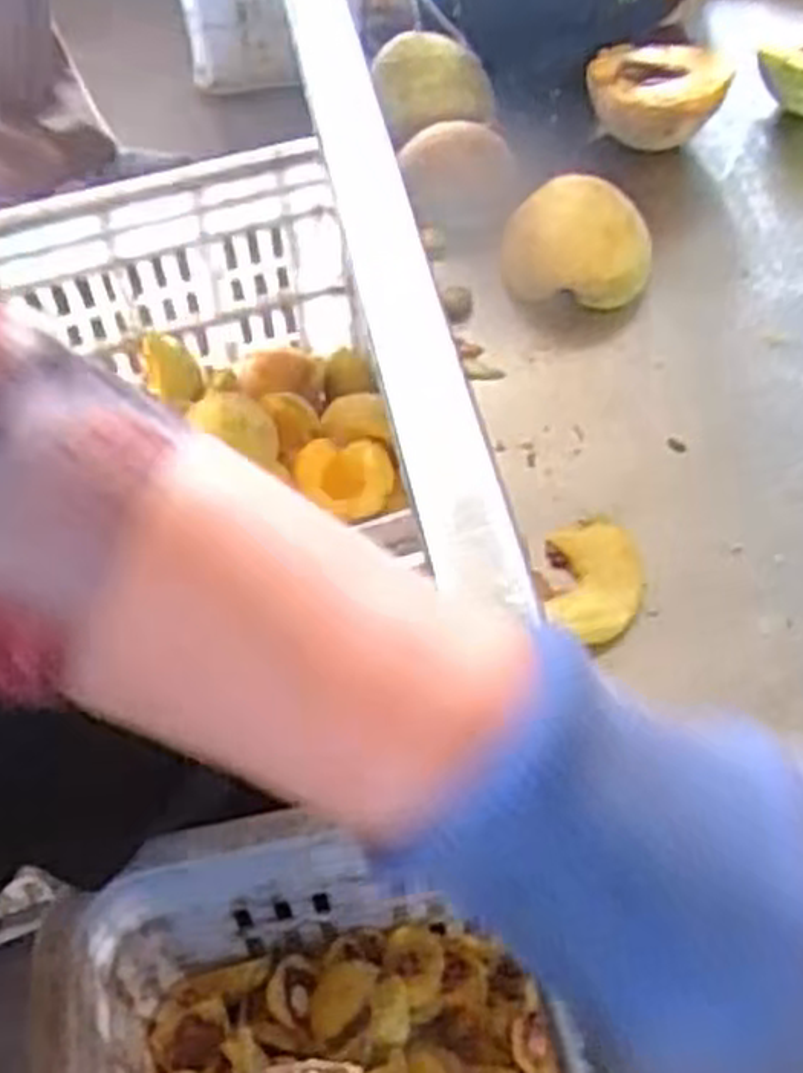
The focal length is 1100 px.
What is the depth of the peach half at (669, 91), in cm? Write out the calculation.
Edge pixels: (585, 77), (734, 77)
True size ≈ 7.3 cm
Size in pixels = 734 − 585 = 149 px
Depth = focal length × true size ÷ size in pixels = 1100 × 7.3 ÷ 149 = 53.9 cm
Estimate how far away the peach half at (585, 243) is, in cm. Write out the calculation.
Edge pixels: (502, 242), (652, 242)
True size ≈ 6.4 cm
Size in pixels = 652 − 502 = 150 px
Depth = focal length × true size ÷ size in pixels = 1100 × 6.4 ÷ 150 = 46.9 cm
